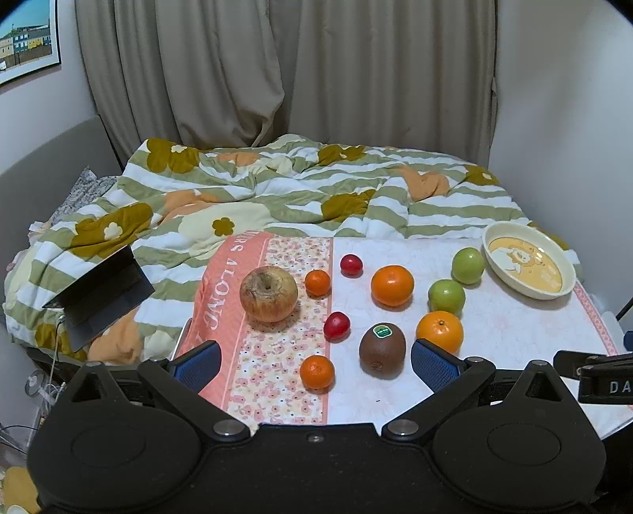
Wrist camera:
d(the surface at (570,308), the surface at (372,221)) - 0.54 m
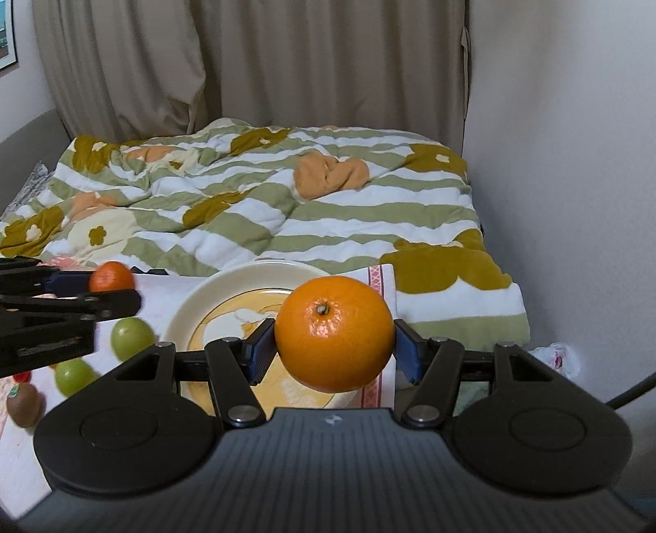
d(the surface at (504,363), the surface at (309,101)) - 1.38 m
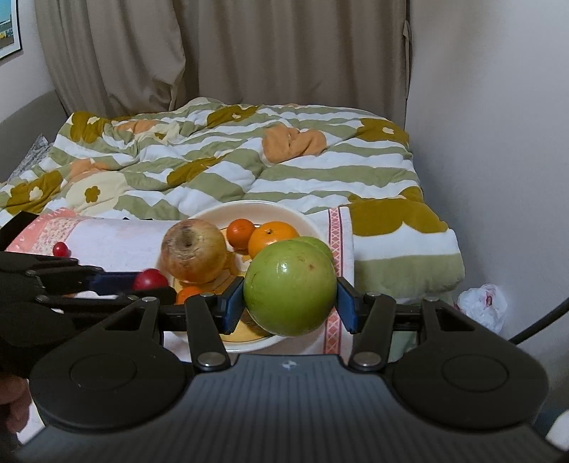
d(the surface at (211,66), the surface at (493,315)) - 1.53 m
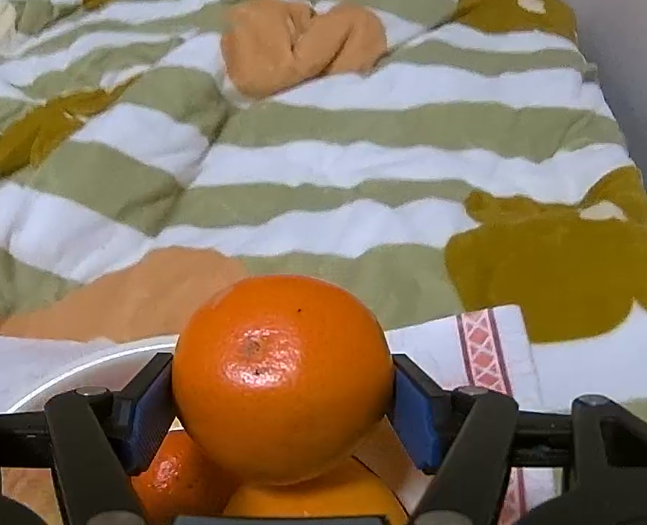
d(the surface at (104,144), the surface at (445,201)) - 0.34 m
